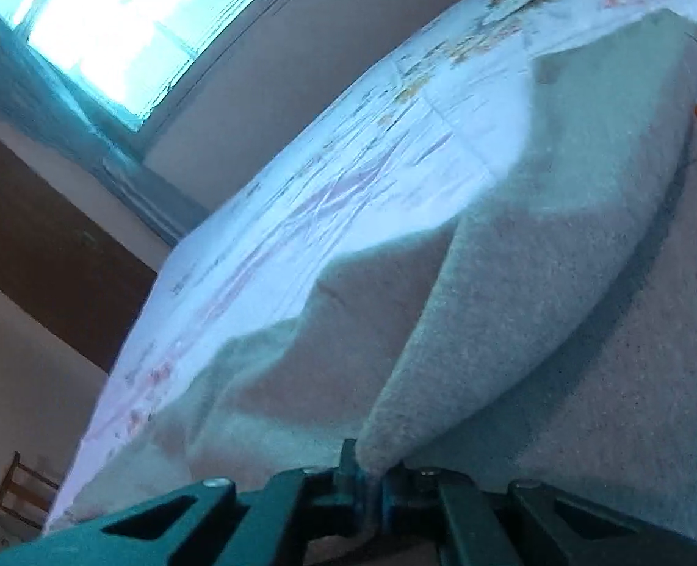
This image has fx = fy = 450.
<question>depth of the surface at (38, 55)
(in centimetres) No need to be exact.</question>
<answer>139</answer>
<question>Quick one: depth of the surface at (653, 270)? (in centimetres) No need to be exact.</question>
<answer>14</answer>
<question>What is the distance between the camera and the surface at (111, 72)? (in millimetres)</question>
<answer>1594</answer>
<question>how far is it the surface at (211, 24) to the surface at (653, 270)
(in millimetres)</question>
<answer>1822</answer>
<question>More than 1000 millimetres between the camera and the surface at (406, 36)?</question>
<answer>Yes</answer>
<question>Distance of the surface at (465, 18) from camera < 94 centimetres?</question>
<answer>Yes</answer>
